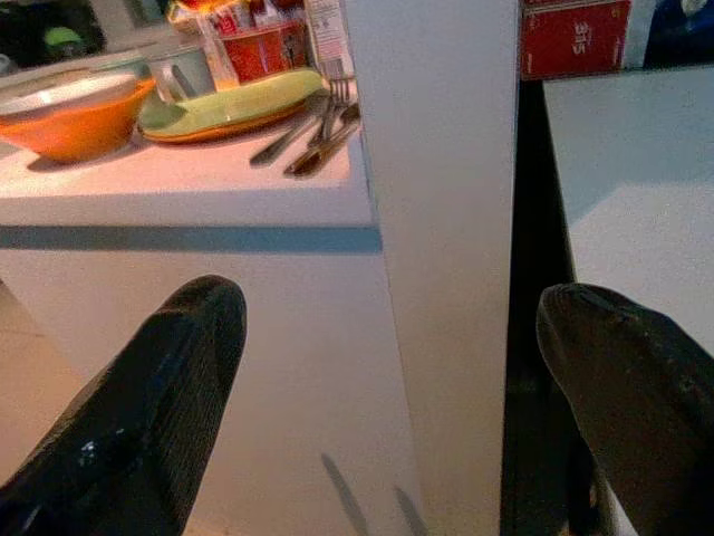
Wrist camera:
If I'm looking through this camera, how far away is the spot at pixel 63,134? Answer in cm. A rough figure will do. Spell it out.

Forty-six centimetres

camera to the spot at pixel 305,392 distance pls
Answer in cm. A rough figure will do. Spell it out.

Forty-nine centimetres

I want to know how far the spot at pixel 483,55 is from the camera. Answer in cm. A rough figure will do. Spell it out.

Twenty-four centimetres

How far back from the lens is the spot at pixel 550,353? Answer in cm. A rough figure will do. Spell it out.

Ten centimetres

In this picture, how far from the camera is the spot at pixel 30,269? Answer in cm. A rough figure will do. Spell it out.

Fifty-one centimetres

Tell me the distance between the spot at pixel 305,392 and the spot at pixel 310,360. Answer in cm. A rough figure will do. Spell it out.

Six centimetres

